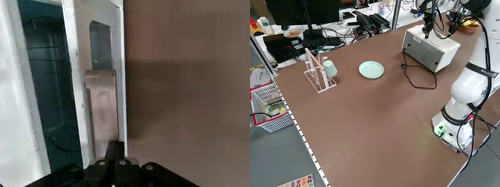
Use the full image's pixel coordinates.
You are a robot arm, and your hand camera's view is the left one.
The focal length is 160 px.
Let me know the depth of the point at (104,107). 5.9 inches
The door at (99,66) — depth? 9.5 inches
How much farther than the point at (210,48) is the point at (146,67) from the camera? 2.6 inches
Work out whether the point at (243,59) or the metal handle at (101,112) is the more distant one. the point at (243,59)
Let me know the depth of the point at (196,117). 10.5 inches
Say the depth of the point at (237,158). 9.8 inches
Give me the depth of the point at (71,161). 13.3 inches
